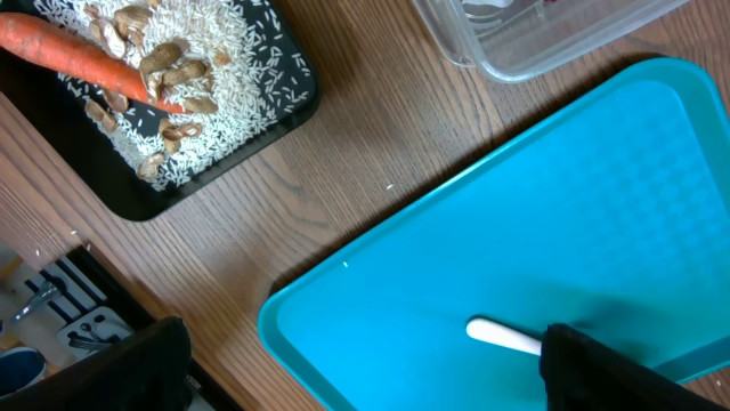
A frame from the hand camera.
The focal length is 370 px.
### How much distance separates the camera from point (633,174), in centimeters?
29.5 cm

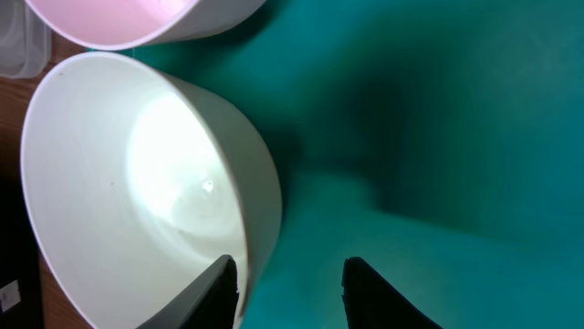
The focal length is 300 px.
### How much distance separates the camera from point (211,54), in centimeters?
13.7 cm

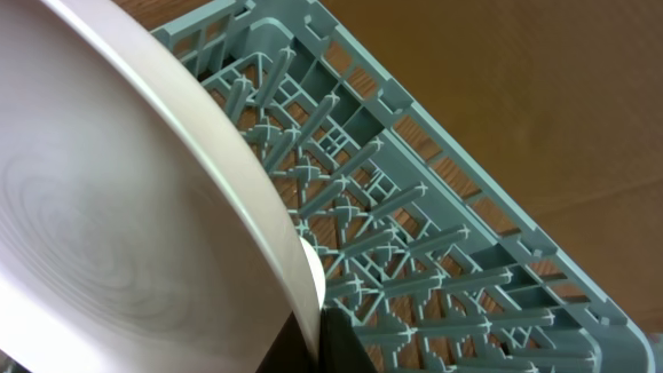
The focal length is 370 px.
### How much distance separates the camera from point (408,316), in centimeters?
36.3 cm

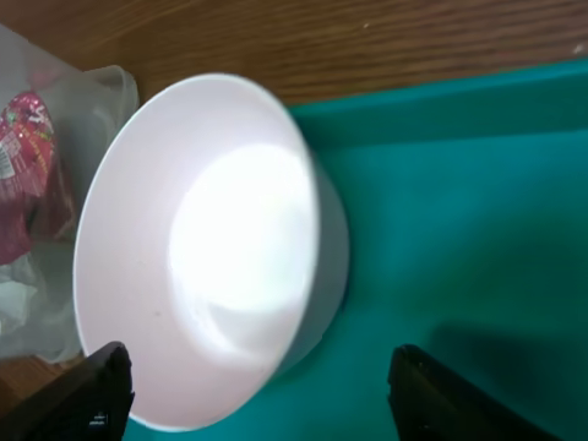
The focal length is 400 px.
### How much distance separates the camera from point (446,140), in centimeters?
13.9 cm

